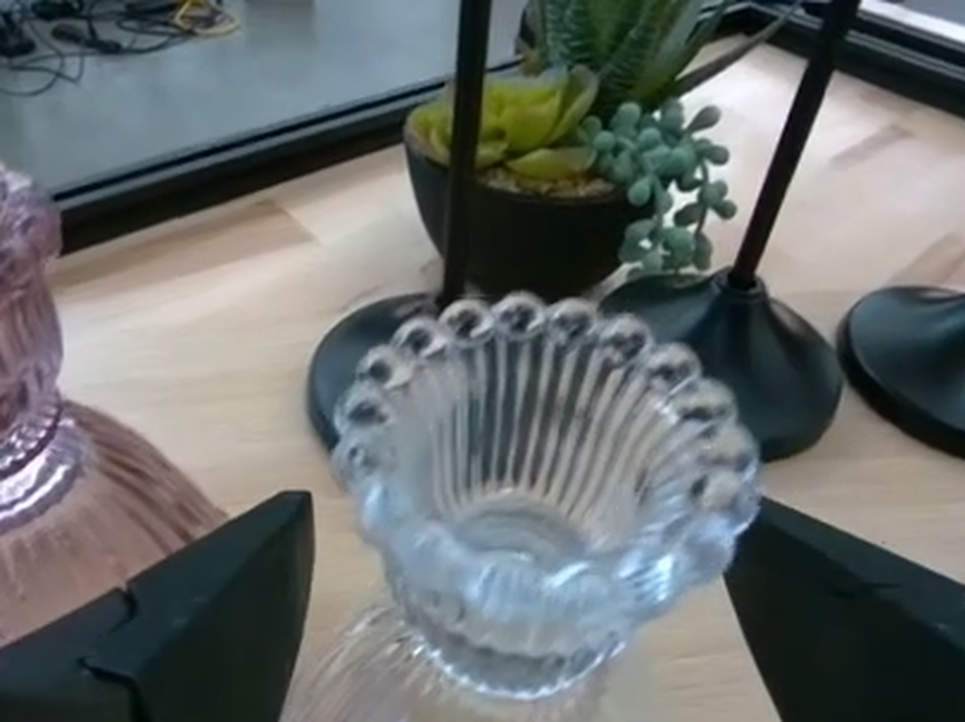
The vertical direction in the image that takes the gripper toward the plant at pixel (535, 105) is up.
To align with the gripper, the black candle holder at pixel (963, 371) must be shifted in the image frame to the left.
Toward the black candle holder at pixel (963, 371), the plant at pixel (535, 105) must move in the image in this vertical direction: down.
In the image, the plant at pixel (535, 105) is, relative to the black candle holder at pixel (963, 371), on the left.
